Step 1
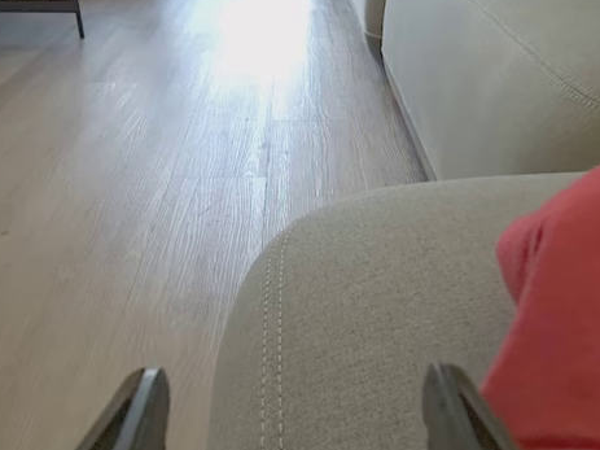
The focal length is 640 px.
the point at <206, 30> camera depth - 87.9 inches.
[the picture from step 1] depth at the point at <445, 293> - 10.6 inches.
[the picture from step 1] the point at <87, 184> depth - 46.9 inches.
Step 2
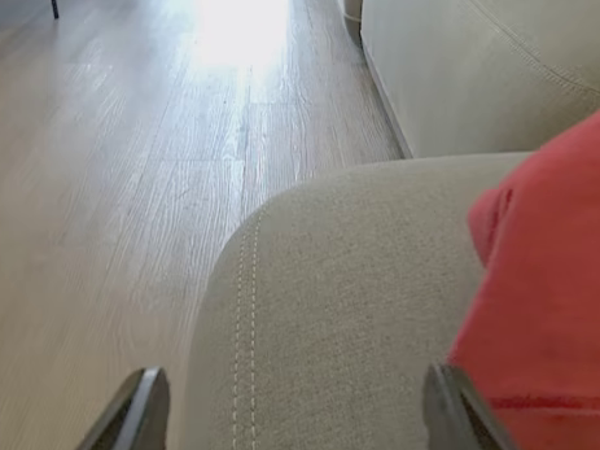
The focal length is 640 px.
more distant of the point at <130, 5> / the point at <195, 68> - The point at <130, 5>.
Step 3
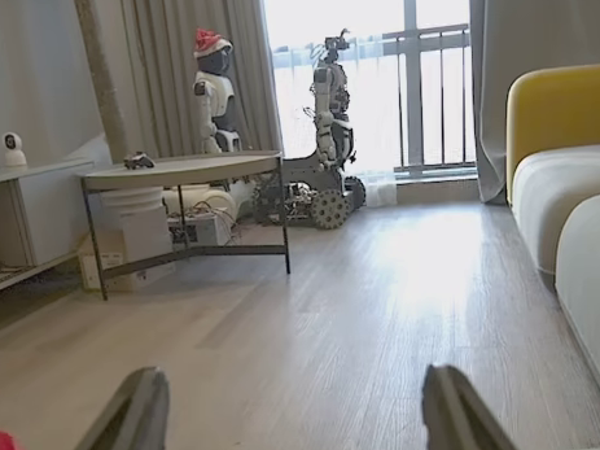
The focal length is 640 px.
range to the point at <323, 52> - 138.6 inches.
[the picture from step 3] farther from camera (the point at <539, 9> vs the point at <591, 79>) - The point at <539, 9>.
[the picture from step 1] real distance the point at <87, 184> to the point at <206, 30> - 47.0 inches.
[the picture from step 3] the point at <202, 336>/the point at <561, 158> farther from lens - The point at <561, 158>.
